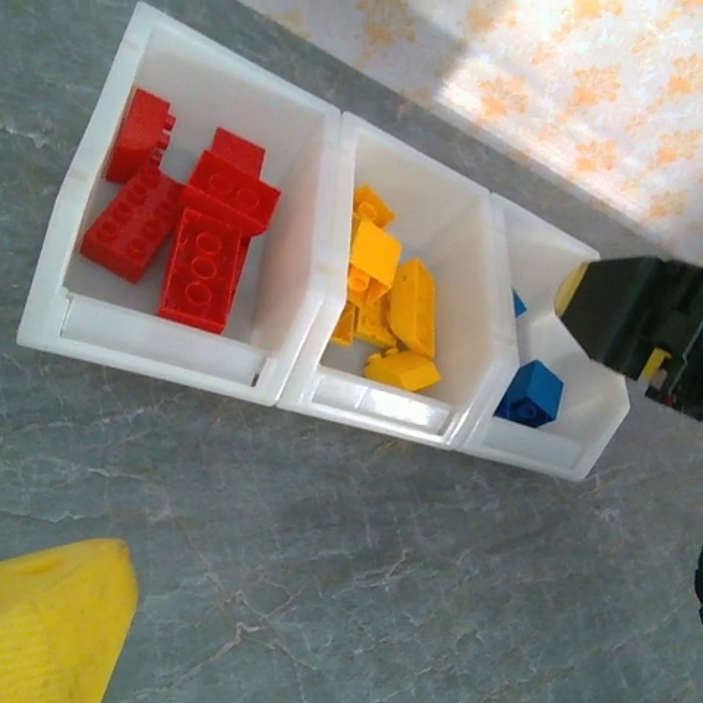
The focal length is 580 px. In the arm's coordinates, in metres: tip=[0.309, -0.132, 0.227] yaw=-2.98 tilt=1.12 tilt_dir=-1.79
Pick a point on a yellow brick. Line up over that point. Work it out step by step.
Yellow brick: at (371, 318)
Spot straight below the gripper: (110, 642)
Gap right in the image: about 0.110 m
Gap up in the image: about 0.197 m
Image right, in the arm's axes = (cos(yaw), sin(yaw)) = (cos(-2.98), sin(-2.98)) = (-0.987, -0.161)
Image up, in the arm's axes = (-sin(yaw), cos(yaw)) = (0.161, -0.987)
Move = gap right * image right + gap up * image up = 0.110 * (-0.987, -0.161) + 0.197 * (0.161, -0.987) = (-0.077, -0.212) m
New position = tip + move = (0.309, -0.132) + (-0.077, -0.212) = (0.232, -0.344) m
Distance to move = sqrt((-0.077)^2 + (-0.212)^2) = 0.226 m
Lined up before moving (within 0.02 m)? 0.226 >= 0.02, so no
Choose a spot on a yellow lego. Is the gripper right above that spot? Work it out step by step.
Yellow lego: at (413, 292)
Spot straight below the gripper: (110, 642)
Gap right in the image: about 0.126 m
Gap up in the image: about 0.211 m
Image right, in the arm's axes = (cos(yaw), sin(yaw)) = (cos(-2.98), sin(-2.98)) = (-0.987, -0.161)
Image up, in the arm's axes = (-sin(yaw), cos(yaw)) = (0.161, -0.987)
Move = gap right * image right + gap up * image up = 0.126 * (-0.987, -0.161) + 0.211 * (0.161, -0.987) = (-0.090, -0.229) m
New position = tip + move = (0.309, -0.132) + (-0.090, -0.229) = (0.219, -0.361) m
Distance to move = sqrt((-0.090)^2 + (-0.229)^2) = 0.246 m
Lined up (within 0.02 m)? 0.246 >= 0.02, so no
